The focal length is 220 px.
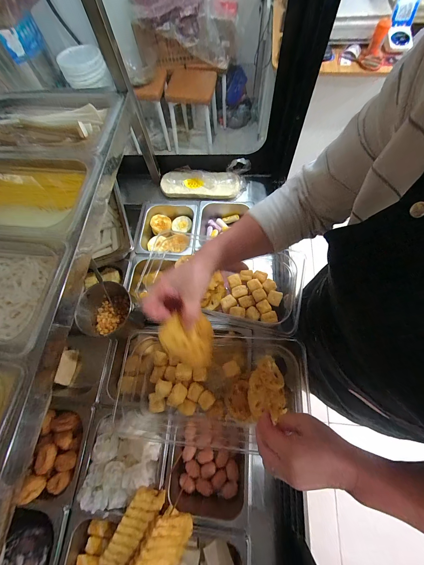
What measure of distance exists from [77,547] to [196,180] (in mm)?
839

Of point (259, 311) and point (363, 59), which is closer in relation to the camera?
point (259, 311)

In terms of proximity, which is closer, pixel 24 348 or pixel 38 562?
pixel 24 348

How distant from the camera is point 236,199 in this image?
0.652 meters

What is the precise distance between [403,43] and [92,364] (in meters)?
1.613

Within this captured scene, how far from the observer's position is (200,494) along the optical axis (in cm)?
44.6

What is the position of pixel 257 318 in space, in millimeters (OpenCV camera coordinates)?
(97, 76, 478)

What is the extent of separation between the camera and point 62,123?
1.541 feet

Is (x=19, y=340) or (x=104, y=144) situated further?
(x=104, y=144)

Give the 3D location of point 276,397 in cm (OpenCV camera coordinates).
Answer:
(12.1, 21.7, 42.3)

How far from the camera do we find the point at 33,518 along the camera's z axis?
0.424 m

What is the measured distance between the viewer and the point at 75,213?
1.182 feet

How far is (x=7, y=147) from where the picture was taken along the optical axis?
442mm

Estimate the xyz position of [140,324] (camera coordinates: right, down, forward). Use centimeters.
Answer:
(-16.0, 9.3, 50.3)

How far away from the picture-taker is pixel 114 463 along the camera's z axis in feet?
1.335

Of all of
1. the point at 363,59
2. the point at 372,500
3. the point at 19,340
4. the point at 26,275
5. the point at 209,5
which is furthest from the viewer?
the point at 209,5

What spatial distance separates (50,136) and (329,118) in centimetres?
120.6

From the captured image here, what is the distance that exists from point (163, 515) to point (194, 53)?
211.2cm

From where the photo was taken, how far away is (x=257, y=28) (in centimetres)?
144.7

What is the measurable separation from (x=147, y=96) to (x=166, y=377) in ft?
6.005

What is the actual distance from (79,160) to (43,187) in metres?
0.088

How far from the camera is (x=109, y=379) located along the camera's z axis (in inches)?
19.27

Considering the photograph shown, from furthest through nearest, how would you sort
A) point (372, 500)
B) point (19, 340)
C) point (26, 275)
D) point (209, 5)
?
point (209, 5)
point (26, 275)
point (19, 340)
point (372, 500)
